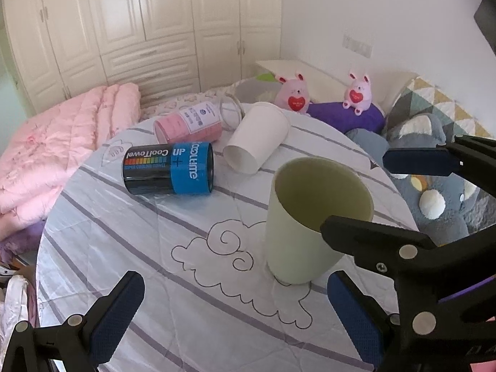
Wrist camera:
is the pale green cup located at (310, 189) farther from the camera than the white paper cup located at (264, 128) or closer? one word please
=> closer
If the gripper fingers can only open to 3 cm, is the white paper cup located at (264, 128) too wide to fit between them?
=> yes
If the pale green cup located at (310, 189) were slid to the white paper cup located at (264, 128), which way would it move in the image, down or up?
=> up
